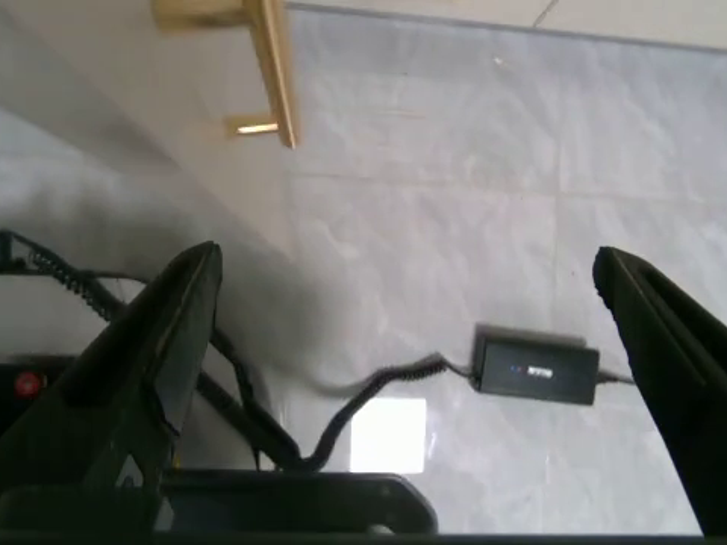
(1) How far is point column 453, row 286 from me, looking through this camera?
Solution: 32.5 inches
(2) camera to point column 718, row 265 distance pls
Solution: 34.0 inches
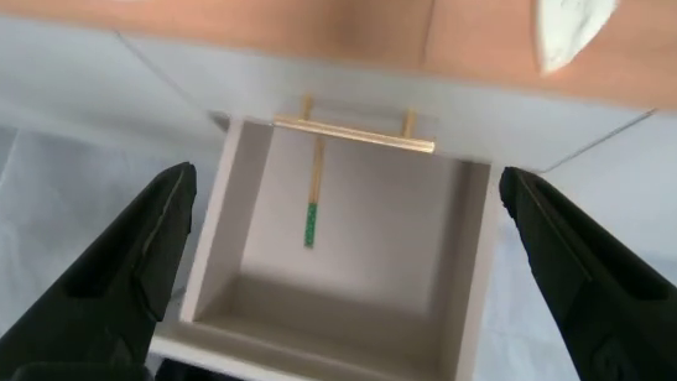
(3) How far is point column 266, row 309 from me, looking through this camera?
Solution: 22.2 inches
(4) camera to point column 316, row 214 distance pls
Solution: 22.5 inches
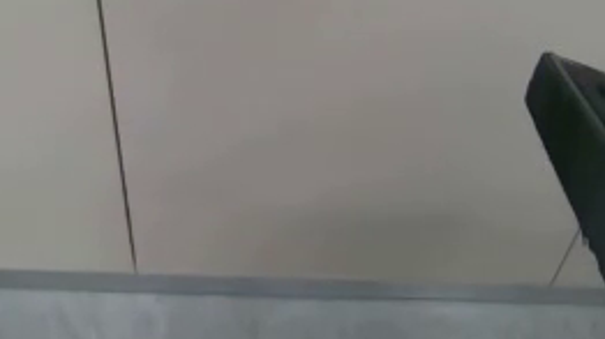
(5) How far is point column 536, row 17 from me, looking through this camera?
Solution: 18.4 inches
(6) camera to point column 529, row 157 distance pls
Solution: 22.0 inches
